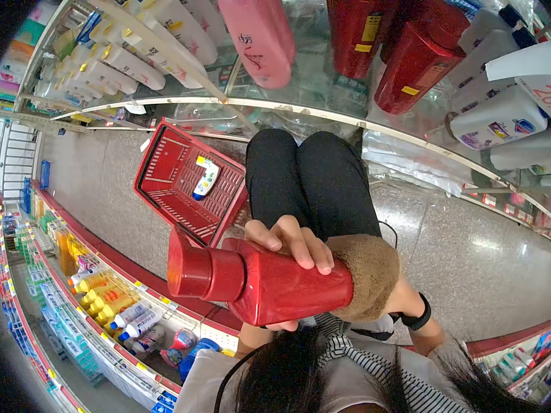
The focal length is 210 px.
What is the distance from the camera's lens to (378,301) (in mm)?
211

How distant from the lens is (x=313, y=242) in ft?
0.598

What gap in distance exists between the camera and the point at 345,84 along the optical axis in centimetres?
52.0

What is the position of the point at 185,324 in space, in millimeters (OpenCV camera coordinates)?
(-368, 475, 698)

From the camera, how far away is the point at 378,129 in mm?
310

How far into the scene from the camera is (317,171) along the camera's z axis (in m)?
0.409

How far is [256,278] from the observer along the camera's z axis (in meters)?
0.126

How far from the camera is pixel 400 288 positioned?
0.723 ft

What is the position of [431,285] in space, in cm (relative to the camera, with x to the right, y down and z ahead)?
(66.4, 34.7, 67.5)

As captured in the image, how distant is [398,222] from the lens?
0.710m

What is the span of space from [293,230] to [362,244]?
11.4 cm

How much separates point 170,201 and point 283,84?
2.281 ft

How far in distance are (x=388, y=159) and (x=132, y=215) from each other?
45.94 inches

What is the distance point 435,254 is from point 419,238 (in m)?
0.118

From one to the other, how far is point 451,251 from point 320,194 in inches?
29.02

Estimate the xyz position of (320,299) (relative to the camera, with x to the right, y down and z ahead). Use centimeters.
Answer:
(3.8, 8.0, 16.6)

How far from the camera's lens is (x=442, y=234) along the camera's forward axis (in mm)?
665
